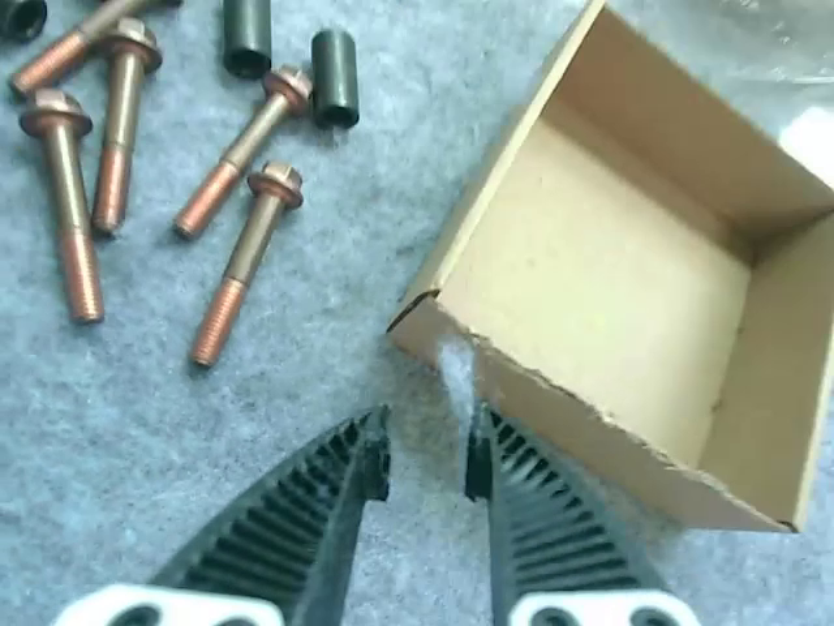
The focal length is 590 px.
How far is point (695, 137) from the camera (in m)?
0.266
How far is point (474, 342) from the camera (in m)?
0.179
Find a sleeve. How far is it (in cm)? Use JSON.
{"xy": [335, 77], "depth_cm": 22.4}
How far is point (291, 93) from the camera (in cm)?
21.9
